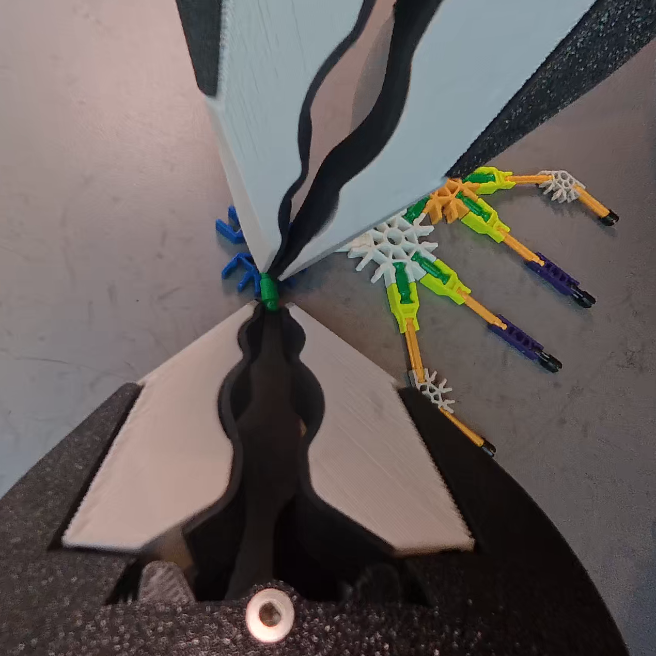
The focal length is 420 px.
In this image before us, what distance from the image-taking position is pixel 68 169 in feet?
0.480

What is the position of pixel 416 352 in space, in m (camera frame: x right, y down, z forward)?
(0.032, 0.010, 0.164)

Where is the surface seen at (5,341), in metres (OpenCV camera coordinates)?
(-0.106, 0.005, 0.124)

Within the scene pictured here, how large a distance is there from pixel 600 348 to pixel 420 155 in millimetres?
143

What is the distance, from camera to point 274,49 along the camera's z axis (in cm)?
8.2

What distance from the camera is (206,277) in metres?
0.151

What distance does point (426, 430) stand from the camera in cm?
8.7

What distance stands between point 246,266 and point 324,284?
0.031m

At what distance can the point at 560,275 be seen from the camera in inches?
7.65

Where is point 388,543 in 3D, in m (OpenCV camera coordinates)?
(0.009, 0.034, 0.064)

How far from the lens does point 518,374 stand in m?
0.180

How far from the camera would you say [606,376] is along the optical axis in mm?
193

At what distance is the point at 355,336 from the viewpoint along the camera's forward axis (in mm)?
163

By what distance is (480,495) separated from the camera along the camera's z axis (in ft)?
0.244

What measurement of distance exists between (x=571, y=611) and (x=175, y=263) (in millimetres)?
142
